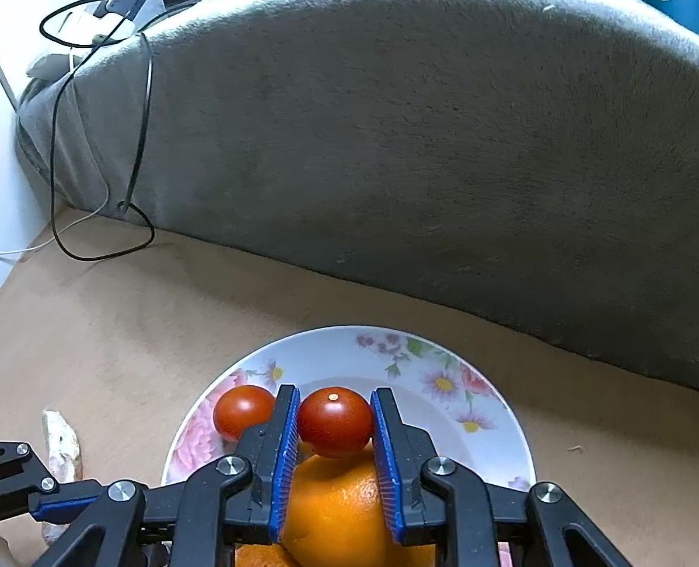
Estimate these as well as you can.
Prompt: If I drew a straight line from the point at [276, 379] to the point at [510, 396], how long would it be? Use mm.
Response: My estimate is 130 millimeters.

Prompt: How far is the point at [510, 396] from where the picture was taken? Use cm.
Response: 18 centimeters or so.

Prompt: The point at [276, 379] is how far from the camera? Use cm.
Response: 19 centimeters.

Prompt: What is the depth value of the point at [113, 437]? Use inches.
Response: 7 inches from the camera.

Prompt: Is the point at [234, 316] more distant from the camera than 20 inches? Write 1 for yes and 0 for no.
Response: 0

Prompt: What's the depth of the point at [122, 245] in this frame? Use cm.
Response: Roughly 33 centimeters from the viewpoint.

